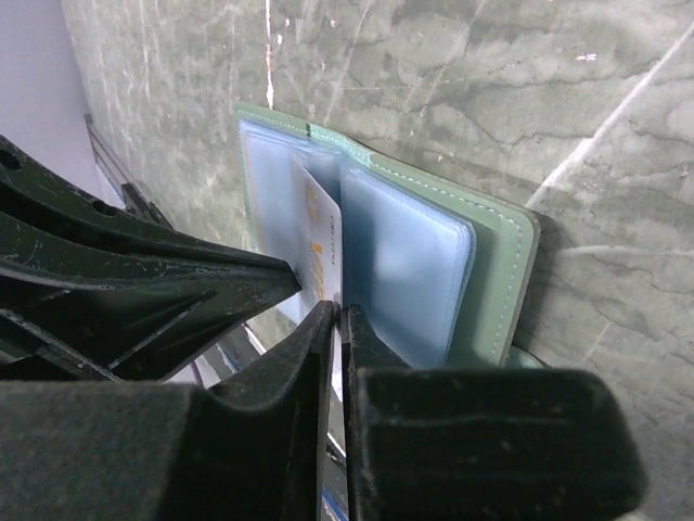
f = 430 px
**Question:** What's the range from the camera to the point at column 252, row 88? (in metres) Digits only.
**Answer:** 0.196

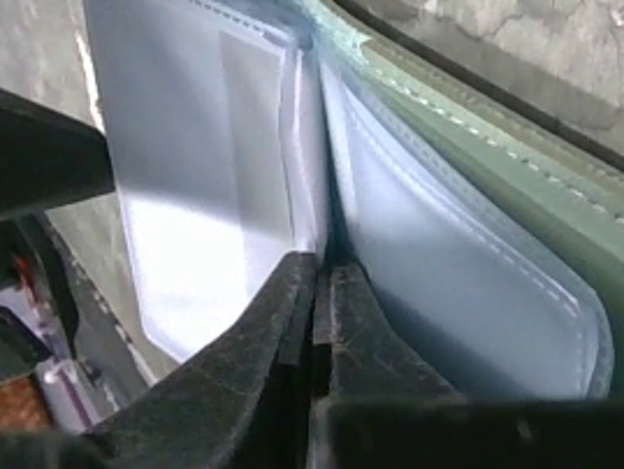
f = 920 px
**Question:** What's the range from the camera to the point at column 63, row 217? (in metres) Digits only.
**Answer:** 0.415

